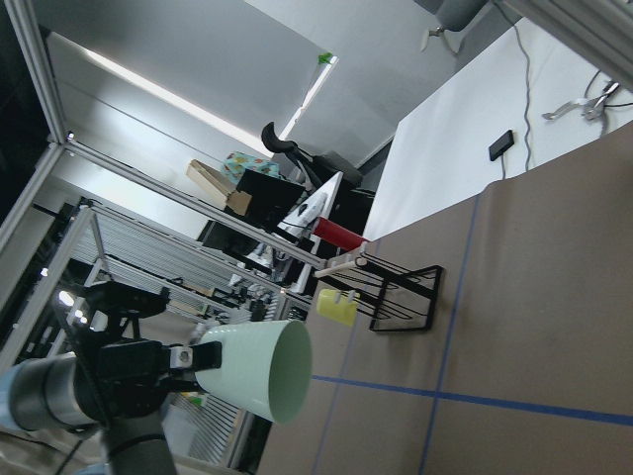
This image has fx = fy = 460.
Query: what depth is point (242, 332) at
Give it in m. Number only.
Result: 0.414
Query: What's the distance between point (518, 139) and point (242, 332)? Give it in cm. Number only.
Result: 88.5
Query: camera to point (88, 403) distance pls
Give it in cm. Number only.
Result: 41.0
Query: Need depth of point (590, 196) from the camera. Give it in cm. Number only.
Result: 64.5
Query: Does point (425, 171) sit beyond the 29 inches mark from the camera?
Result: yes
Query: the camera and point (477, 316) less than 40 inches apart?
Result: yes
